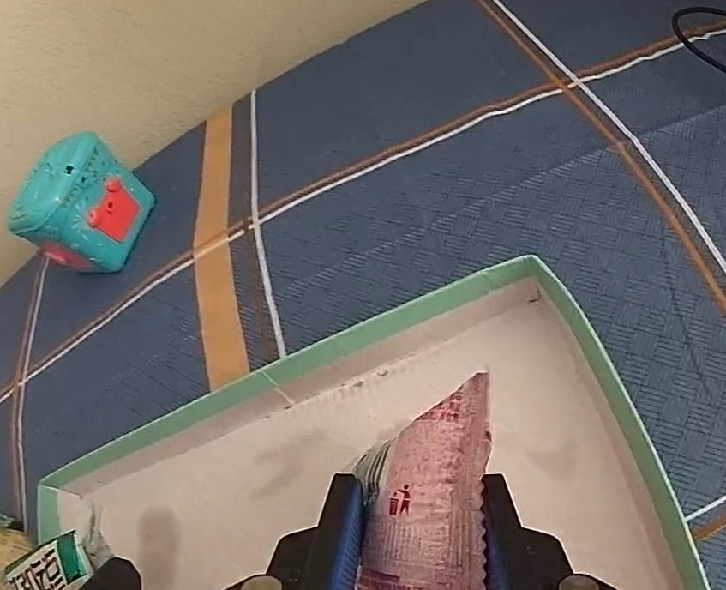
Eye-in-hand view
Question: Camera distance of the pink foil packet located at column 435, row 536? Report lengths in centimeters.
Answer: It's roughly 10.1 centimeters from the lens.

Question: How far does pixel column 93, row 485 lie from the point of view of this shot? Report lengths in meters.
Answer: Somewhere near 0.259 meters.

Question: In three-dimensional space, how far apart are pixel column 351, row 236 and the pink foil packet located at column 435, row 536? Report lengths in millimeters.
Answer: About 189 millimeters.

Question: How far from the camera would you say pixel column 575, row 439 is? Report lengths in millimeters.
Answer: Roughly 177 millimeters from the viewpoint.

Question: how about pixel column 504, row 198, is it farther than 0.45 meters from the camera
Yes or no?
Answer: No.

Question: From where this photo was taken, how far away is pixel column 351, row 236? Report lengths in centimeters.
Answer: About 27.1 centimeters from the camera.

